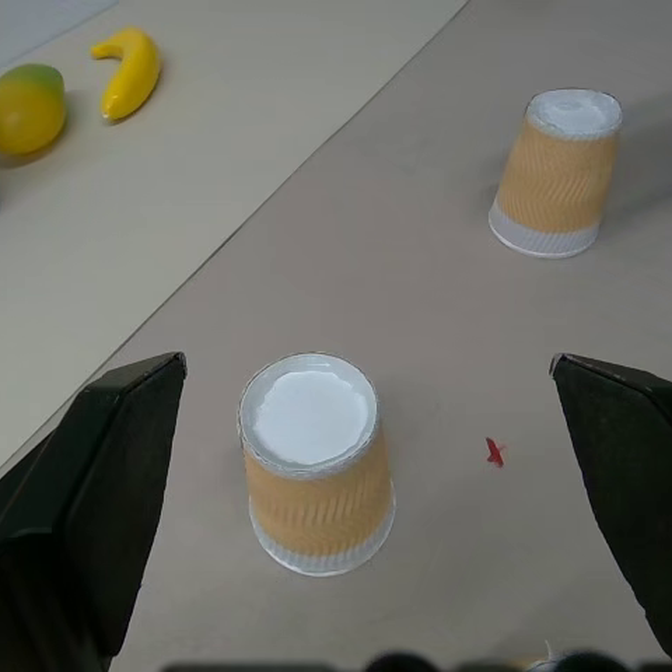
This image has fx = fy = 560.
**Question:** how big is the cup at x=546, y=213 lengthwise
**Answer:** 9.9 centimetres

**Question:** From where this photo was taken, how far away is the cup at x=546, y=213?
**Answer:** 33.7 centimetres

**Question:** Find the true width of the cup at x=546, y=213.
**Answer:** 5.9 centimetres

